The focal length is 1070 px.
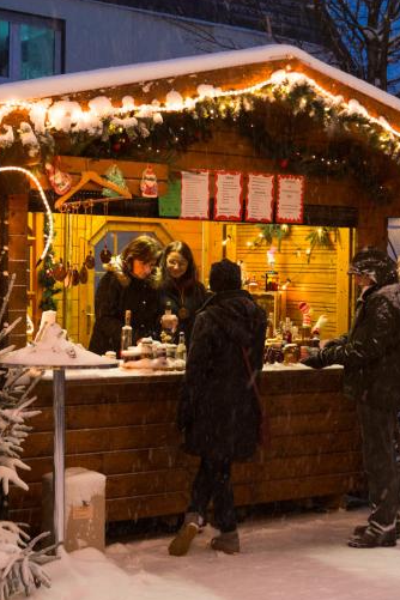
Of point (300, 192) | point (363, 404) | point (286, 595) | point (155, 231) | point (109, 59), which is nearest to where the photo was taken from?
point (286, 595)

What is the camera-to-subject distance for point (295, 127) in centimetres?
867

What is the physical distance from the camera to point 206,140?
815cm

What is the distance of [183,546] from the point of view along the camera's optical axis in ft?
23.4

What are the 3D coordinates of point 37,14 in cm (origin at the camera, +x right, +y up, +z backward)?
(-246, 431, -1617)

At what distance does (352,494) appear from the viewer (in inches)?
360

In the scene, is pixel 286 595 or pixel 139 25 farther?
pixel 139 25

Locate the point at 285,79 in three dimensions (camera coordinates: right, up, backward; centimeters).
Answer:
(63, 162, -786)

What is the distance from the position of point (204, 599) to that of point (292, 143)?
158 inches

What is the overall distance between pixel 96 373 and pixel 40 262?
114 centimetres

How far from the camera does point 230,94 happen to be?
25.1 feet

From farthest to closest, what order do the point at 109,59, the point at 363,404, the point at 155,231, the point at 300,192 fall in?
1. the point at 109,59
2. the point at 155,231
3. the point at 300,192
4. the point at 363,404

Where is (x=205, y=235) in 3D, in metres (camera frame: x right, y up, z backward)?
(0.06, 0.71, -11.67)

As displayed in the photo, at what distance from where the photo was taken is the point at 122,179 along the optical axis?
25.2 ft

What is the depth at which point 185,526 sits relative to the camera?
7081 millimetres

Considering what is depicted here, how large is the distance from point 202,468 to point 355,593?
1414mm

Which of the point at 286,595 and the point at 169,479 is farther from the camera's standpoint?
the point at 169,479

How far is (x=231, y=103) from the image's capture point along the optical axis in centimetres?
772

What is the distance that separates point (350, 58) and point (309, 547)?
11.2m

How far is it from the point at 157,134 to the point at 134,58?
988 cm

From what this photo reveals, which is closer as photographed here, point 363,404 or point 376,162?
point 363,404

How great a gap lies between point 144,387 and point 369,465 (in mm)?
1679

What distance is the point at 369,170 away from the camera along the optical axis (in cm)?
908
